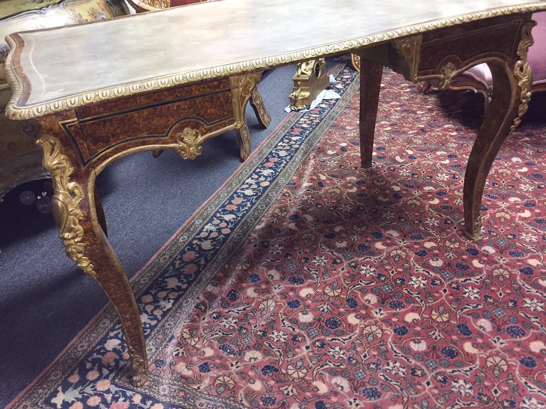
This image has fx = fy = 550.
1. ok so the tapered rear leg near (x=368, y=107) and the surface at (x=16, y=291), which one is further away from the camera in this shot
tapered rear leg near (x=368, y=107)
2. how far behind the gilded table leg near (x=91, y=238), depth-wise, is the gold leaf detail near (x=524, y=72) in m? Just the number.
0.35
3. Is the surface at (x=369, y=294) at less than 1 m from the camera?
no
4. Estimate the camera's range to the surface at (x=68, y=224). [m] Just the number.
1.24
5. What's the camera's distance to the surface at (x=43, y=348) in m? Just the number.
1.65
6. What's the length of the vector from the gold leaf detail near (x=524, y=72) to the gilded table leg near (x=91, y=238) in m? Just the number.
1.31
